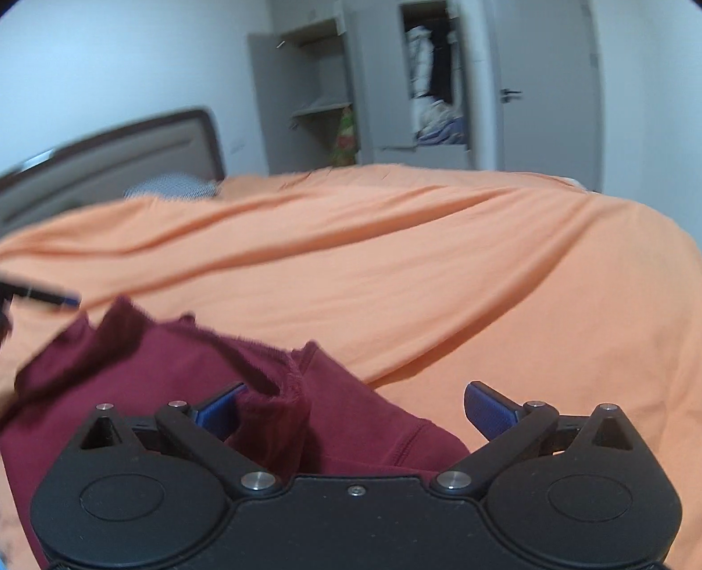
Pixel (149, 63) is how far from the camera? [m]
1.623 m
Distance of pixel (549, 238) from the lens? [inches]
15.9 in
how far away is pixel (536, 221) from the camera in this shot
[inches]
18.1 in
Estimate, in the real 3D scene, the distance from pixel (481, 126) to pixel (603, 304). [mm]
2551 mm
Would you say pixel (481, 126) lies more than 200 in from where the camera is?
no
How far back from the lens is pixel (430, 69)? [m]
2.338 m
